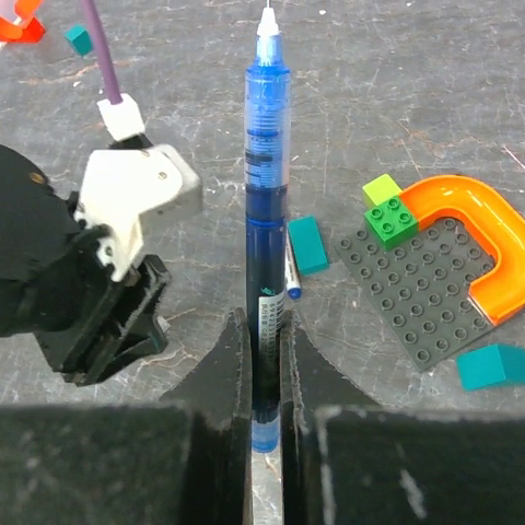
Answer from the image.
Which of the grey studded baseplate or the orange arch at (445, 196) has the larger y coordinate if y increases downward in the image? the grey studded baseplate
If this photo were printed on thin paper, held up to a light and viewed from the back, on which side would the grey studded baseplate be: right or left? left
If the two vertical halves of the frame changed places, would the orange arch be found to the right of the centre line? no
